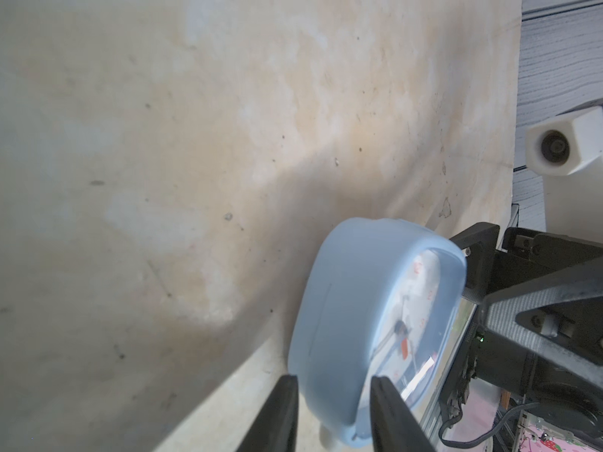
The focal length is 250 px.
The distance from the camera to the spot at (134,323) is 0.07 meters.
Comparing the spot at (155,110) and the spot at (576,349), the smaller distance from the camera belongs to the spot at (155,110).
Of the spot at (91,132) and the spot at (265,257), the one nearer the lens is the spot at (91,132).
